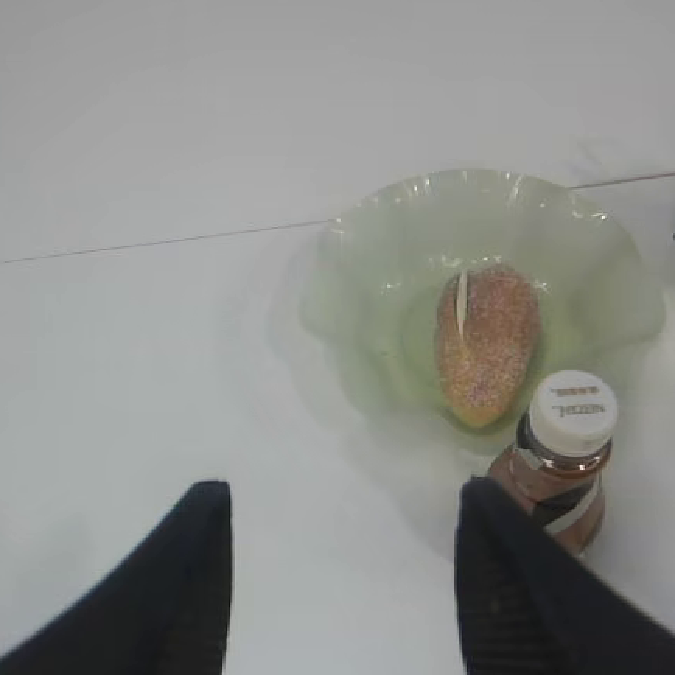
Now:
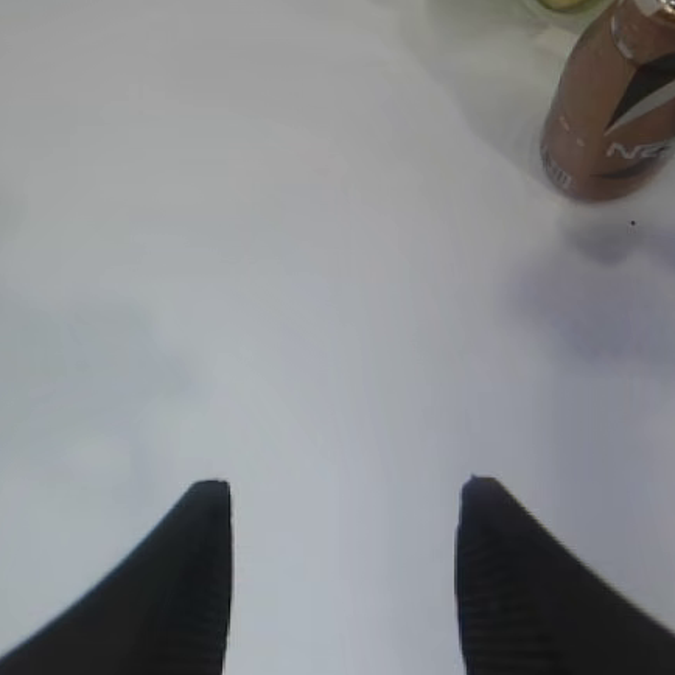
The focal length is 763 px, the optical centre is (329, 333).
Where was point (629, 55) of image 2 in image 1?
[526, 493]
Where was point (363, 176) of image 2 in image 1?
[317, 579]
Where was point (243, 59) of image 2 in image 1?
[210, 474]
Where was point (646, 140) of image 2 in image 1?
hidden
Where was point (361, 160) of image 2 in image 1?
[315, 564]
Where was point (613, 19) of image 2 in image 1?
[511, 463]
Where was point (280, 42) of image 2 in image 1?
[243, 458]
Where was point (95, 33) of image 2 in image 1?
[81, 454]
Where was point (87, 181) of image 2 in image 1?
[59, 593]
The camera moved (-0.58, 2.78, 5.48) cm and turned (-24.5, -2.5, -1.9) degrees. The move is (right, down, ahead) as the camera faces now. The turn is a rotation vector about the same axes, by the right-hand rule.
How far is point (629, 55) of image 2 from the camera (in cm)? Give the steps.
Match in image 1: (526, 493)
Lens distortion: small
Corrected for the turn = (526, 493) rotated by (24.5, 2.5, 1.9) degrees = (563, 169)
Disparity in y = 169 − 55 = 114 px
Pixels from centre = 169 − 333 = -164 px
Depth = (focal length × move down − pixels from centre × move ahead) / disparity = (763 × 2.78 − (-164) × 5.48) / 114 = (2121.14 − (-898.72)) / 114 = 3019.86 / 114 = 26.5 cm
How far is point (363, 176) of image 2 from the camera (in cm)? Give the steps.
Match in image 1: (317, 579)
Lens distortion: small
Corrected for the turn = (317, 579) rotated by (24.5, 2.5, 1.9) degrees = (348, 244)
Disparity in y = 244 − 176 = 68 px
Pixels from centre = 244 − 333 = -89 px
Depth = (focal length × move down − pixels from centre × move ahead) / disparity = (763 × 2.78 − (-89) × 5.48) / 68 = (2121.14 − (-487.72)) / 68 = 2608.86 / 68 = 38.4 cm
